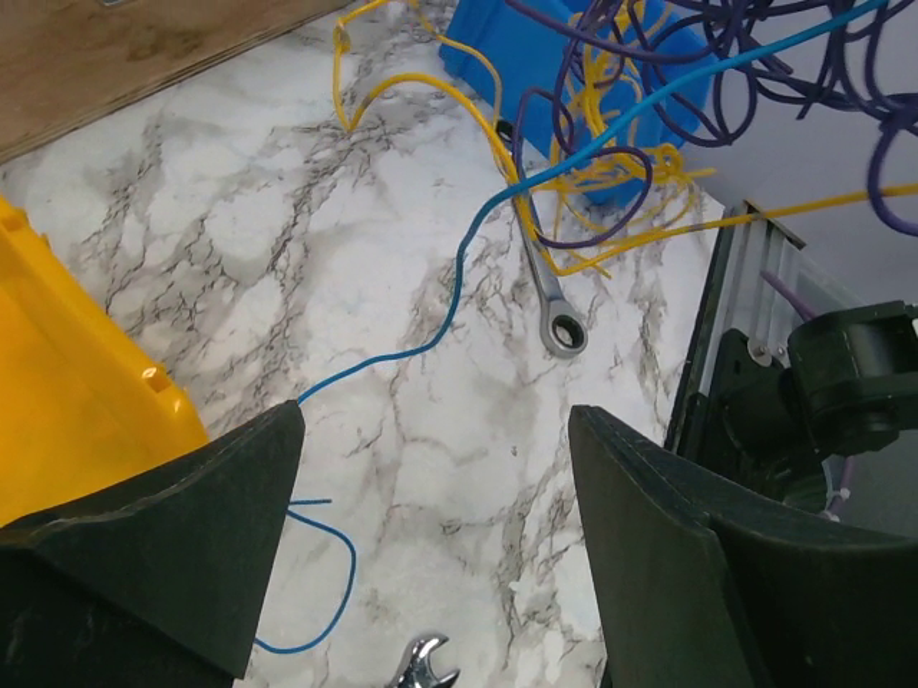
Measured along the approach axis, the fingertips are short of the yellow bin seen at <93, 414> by 70 millimeters.
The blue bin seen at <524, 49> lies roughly 420 millimeters from the fingertips.
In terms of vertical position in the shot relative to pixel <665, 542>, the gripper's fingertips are further up.
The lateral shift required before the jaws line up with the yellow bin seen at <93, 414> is 175 millimeters left.
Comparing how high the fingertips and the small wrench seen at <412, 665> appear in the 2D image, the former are higher.
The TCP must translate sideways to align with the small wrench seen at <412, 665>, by 19 millimeters left.
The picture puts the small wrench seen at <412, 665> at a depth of 284 millimeters.
